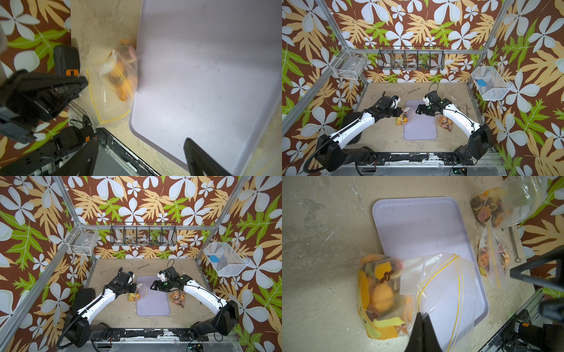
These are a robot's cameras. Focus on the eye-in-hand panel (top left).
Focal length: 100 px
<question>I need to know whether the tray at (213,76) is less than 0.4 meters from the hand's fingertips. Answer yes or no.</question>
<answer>Yes.</answer>
